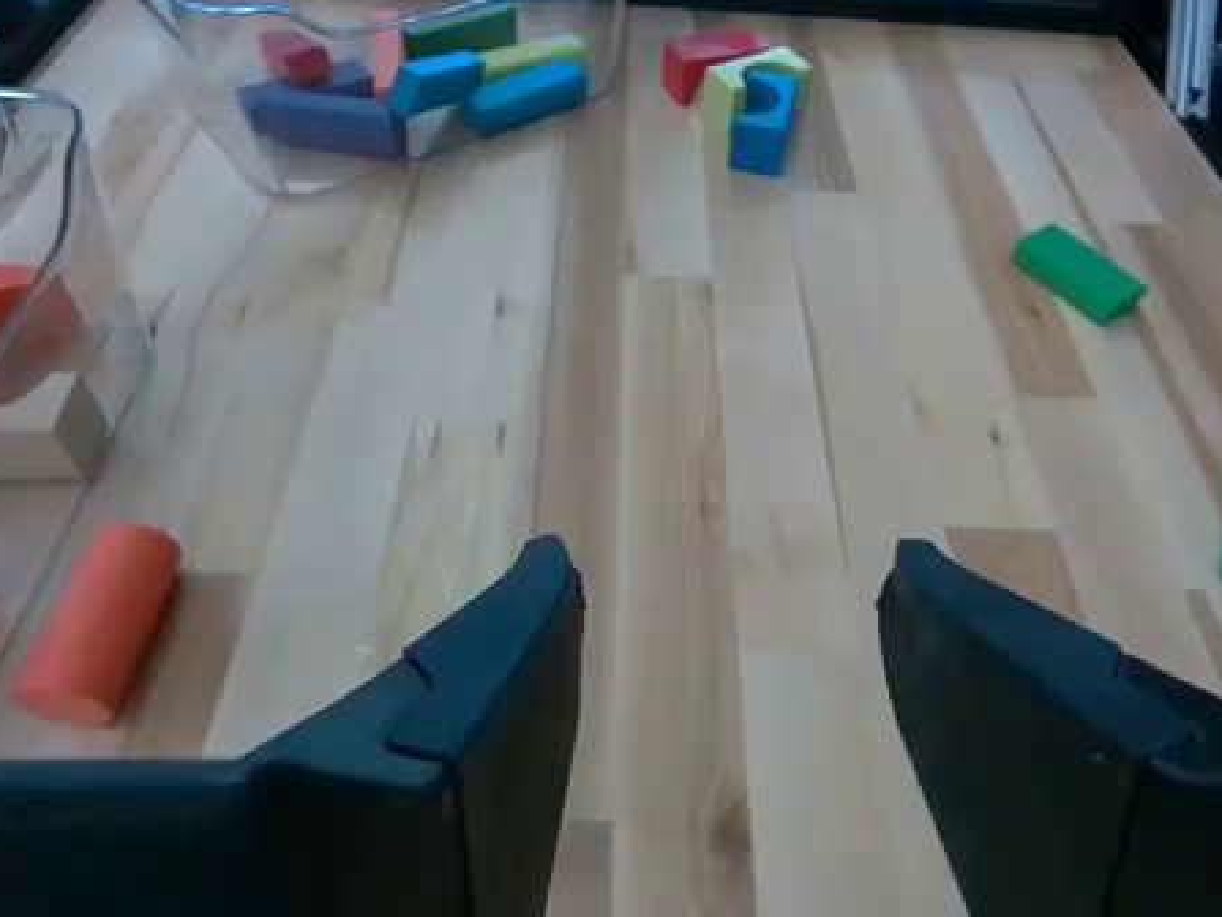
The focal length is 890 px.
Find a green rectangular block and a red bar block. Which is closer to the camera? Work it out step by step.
Green rectangular block: at (1059, 260), depth ≈ 44.9 cm
Red bar block: at (707, 47), depth ≈ 53.7 cm
Depths: 44.9 < 53.7
Answer: green rectangular block
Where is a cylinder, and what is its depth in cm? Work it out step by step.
Location: (77, 672)
Edges: (55, 719), (151, 526)
Span in pixels = √((151 − 55)² + (719 − 526)²) = 216 px
Physical span ≈ 6.5 cm
Distance from the camera = focal length × physical span / span in pixels = 890 × 6.5 / 216 = 26.8 cm
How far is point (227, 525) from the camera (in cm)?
33.4
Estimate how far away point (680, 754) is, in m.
0.29
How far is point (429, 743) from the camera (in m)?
0.06
